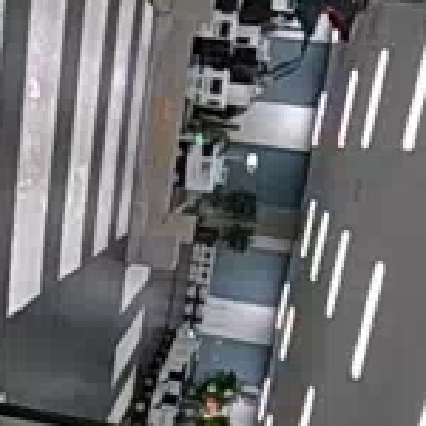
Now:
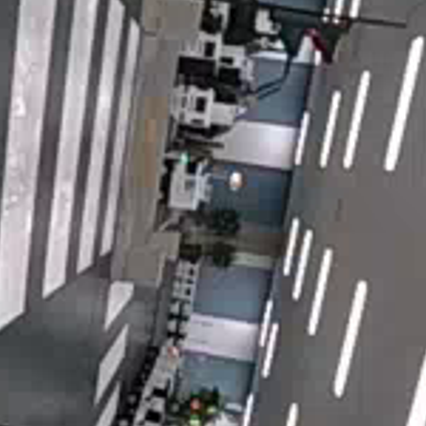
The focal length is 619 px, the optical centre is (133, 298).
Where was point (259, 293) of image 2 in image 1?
[276, 277]
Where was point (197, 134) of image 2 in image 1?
[213, 116]
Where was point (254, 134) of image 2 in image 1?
[271, 115]
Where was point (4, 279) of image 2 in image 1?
[20, 262]
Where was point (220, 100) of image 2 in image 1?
[235, 81]
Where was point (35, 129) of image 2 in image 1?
[49, 110]
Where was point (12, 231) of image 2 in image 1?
[28, 214]
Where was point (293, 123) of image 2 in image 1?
[311, 103]
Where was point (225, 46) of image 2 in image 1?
[241, 26]
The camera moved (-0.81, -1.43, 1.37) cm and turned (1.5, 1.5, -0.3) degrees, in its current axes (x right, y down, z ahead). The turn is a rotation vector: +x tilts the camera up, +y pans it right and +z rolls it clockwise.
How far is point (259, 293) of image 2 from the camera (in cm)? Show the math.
Match in image 1: (276, 277)
Lens distortion: small
Without the rotation = (276, 277) rotated by (-1.5, -1.5, 0.3) degrees = (259, 294)
Shift in y = 294 - 293 = 1 px, too small to triangulate
Estimated depth ≈ 1378.0 cm
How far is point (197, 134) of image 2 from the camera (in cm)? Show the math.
Match in image 1: (213, 116)
Lens distortion: small
Without the rotation = (213, 116) rotated by (-1.5, -1.5, 0.3) degrees = (197, 134)
Shift in x = 197 - 197 = 0 px, too small to triangulate
Estimated depth ≈ 1005.3 cm
